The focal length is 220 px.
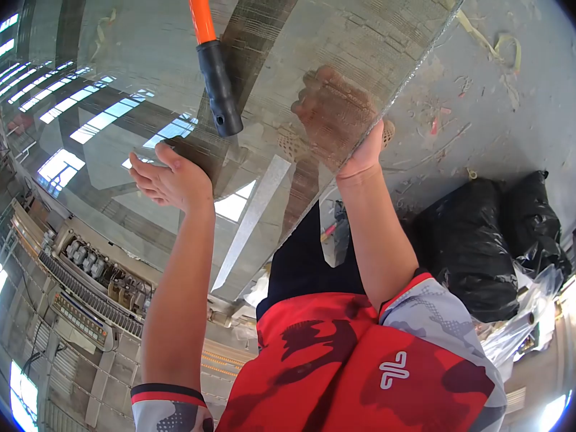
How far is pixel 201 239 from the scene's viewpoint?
0.916ft

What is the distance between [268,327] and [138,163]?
0.438 metres

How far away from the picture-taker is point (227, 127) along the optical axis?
21.6 cm

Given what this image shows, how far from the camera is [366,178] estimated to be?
0.266 metres

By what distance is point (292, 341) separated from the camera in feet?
0.982

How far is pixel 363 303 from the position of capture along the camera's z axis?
1.396ft

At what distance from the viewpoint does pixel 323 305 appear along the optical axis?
43.6cm

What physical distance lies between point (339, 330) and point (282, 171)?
9.71 inches

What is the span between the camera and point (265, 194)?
0.311 metres

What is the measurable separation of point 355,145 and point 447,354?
9.94 inches

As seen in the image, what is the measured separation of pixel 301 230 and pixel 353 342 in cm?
40.9

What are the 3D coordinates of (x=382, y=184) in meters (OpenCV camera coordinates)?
(0.124, -0.041, 0.271)

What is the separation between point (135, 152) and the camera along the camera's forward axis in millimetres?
295

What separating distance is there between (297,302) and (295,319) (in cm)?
4.5

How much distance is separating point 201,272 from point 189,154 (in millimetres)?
169

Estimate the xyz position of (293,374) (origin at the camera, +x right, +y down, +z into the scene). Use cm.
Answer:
(0.7, 19.4, 21.9)

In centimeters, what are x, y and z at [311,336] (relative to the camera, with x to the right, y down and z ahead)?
(3.5, 18.0, 29.4)

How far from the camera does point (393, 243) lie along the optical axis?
0.916ft
